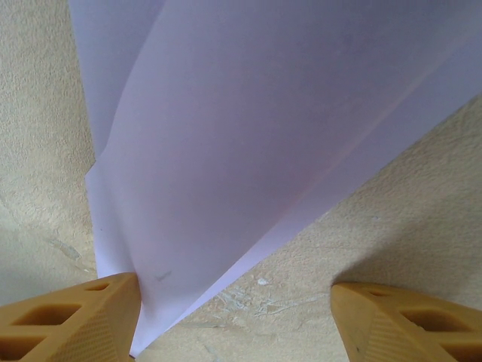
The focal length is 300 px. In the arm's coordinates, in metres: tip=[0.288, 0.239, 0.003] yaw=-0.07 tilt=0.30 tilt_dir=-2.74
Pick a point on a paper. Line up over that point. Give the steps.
Paper: at (258, 109)
Where the gripper would land: (244, 278)
Error right in the image ≈ 0.004 m
Error up in the image ≈ 0.058 m
Image right, in the arm's axes = (cos(yaw), sin(yaw)) = (cos(-0.07), sin(-0.07)) = (0.998, -0.070)
Image up, in the arm's axes = (-sin(yaw), cos(yaw)) = (0.070, 0.998)
Move = error right × image right + error up × image up = 0.004 × (0.998, -0.070) + 0.058 × (0.070, 0.998) = (0.008, 0.058) m
Target = tip + move = (0.288, 0.239) + (0.008, 0.058) = (0.296, 0.297) m
Distance to move = √(0.008² + 0.058²) = 0.059 m
Lined up to begin with (within 0.02 m)? 0.059 ≥ 0.02, so no
